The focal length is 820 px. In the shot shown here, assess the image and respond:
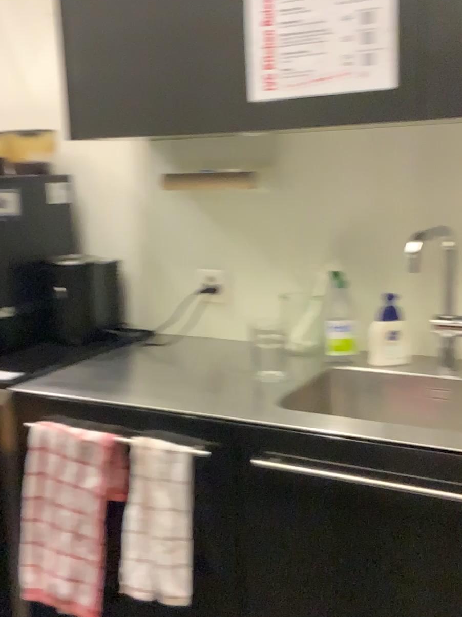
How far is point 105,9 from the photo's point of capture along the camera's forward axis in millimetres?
1782

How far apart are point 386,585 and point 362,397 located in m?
0.48

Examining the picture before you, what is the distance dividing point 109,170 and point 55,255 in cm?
31

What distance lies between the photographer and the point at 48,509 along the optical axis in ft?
5.84

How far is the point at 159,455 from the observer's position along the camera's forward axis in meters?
1.58

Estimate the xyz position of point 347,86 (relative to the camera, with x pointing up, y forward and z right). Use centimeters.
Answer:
(42, 158, 22)

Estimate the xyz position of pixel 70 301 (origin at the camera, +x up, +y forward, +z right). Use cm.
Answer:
(2, 214, -42)

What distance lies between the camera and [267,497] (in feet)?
5.07

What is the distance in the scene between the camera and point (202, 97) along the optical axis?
175 cm

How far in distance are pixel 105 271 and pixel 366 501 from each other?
1.01 m

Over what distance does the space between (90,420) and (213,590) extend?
1.38 ft

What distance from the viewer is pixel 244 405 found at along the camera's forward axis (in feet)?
5.39

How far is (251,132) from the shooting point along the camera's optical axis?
6.68 ft

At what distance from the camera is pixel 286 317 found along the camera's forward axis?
2.14 meters

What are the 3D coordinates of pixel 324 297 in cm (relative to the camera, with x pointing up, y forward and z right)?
(3, 208, 24)

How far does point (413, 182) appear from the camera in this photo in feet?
6.30

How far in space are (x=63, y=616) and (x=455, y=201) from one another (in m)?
1.30
